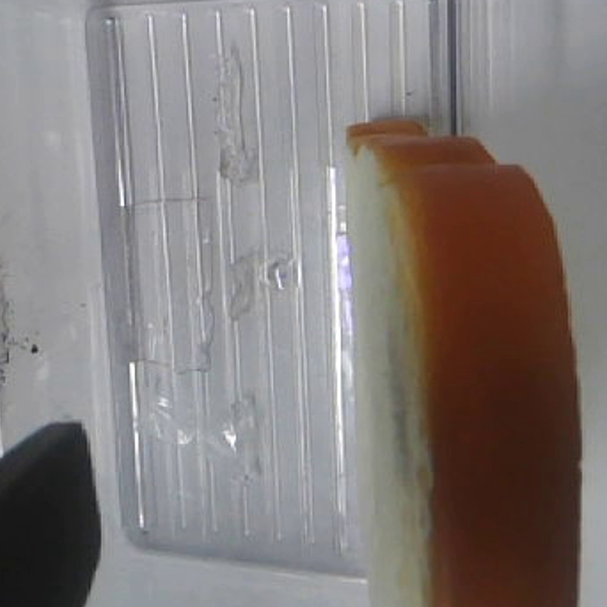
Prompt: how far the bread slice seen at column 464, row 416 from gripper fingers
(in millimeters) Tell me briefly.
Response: The bread slice seen at column 464, row 416 lies roughly 18 mm from the fingertips.

